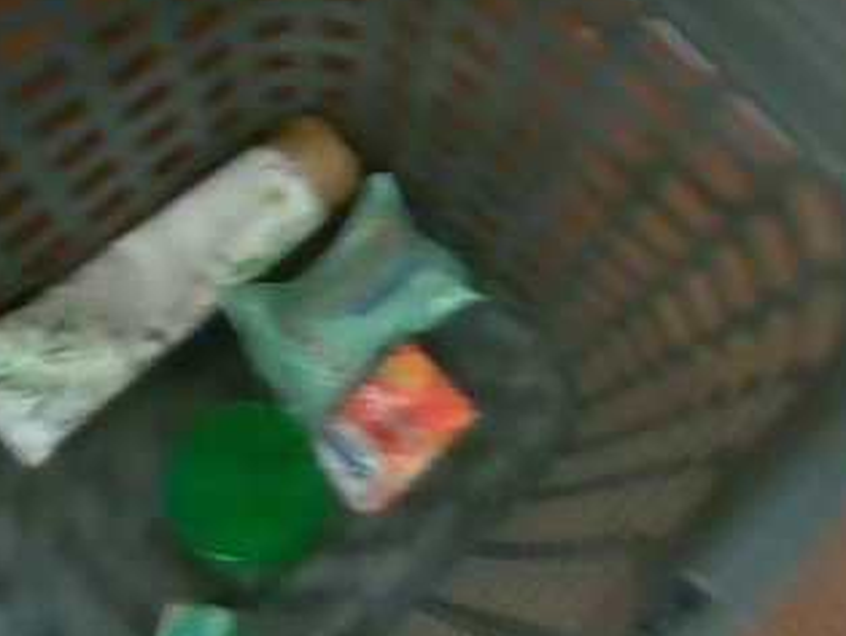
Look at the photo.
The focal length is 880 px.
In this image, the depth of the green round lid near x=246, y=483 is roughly 35.2 centimetres.
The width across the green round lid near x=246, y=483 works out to 6.5 centimetres.
